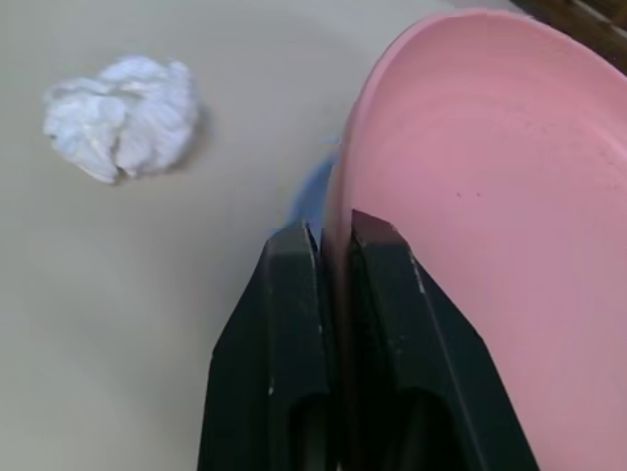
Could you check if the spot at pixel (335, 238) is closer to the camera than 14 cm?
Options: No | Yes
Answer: Yes
